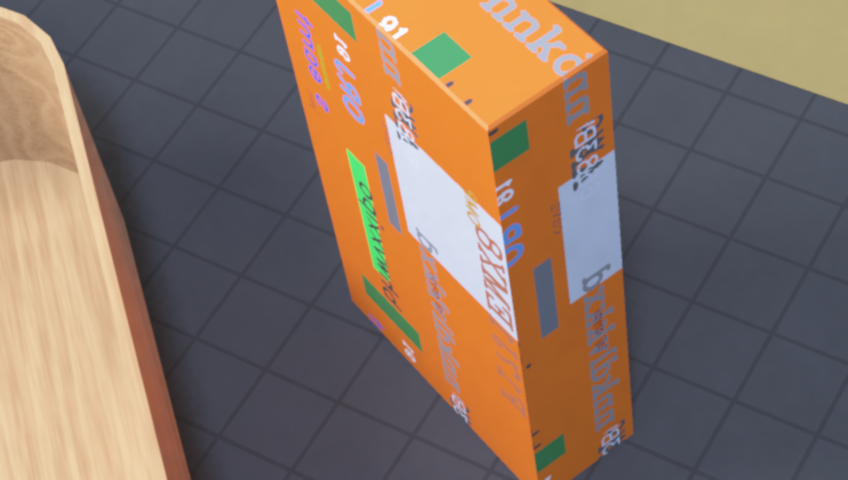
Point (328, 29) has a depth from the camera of 20.5 in.
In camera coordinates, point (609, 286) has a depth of 21.5 in.
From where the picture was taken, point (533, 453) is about 22.9 in away.
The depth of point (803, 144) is 26.4 in.
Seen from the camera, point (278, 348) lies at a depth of 25.4 in.
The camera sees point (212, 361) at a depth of 25.4 in.
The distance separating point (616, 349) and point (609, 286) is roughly 1.2 in.
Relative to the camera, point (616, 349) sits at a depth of 22.5 in.
